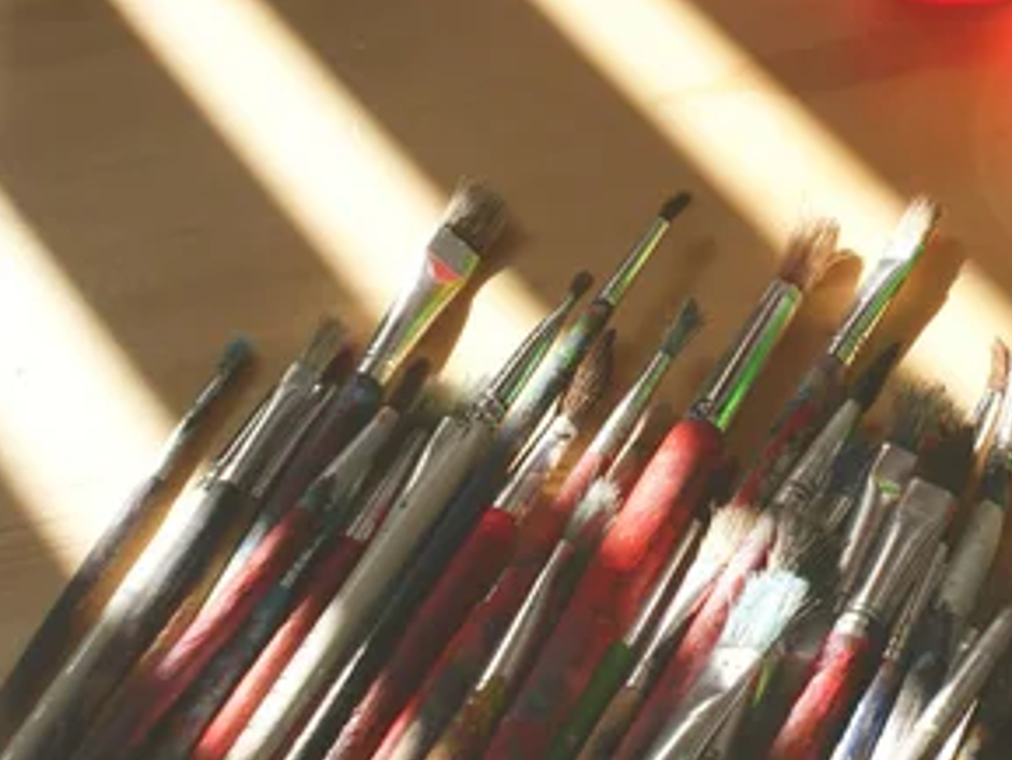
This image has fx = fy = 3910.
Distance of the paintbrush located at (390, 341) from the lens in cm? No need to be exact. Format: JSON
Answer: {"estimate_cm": 95}
